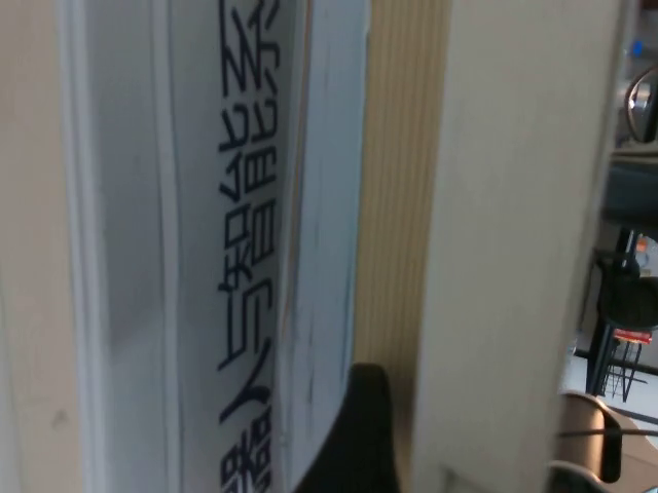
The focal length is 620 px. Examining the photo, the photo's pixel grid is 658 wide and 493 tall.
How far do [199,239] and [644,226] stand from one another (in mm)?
253

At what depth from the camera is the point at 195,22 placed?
10.3 cm

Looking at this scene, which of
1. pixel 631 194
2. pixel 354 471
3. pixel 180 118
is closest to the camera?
pixel 354 471

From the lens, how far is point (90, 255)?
103 millimetres

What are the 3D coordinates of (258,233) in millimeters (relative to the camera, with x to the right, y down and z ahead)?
(-13, -5, 125)

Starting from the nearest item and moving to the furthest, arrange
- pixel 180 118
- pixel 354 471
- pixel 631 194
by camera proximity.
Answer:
pixel 354 471
pixel 180 118
pixel 631 194

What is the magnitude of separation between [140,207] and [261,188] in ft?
0.085

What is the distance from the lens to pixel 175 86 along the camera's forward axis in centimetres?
10.3

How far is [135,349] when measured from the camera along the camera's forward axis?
11.2 centimetres

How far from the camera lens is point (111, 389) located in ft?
0.368

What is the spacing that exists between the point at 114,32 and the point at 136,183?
0.023 metres

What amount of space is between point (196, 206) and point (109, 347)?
0.095 feet

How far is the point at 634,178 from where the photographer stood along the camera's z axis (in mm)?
286

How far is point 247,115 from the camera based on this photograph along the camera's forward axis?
11.5cm

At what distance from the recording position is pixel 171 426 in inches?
4.81

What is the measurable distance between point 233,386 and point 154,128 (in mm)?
57

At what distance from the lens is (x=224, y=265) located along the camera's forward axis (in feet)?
0.397

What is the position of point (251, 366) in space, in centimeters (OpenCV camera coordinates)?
(-1.6, 2.3, 13.5)

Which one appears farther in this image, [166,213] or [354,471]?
[166,213]

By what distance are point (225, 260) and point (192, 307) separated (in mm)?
11

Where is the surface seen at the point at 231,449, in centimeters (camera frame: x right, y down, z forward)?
(-2.0, 4.1, 13.7)

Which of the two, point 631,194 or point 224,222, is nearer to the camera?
point 224,222
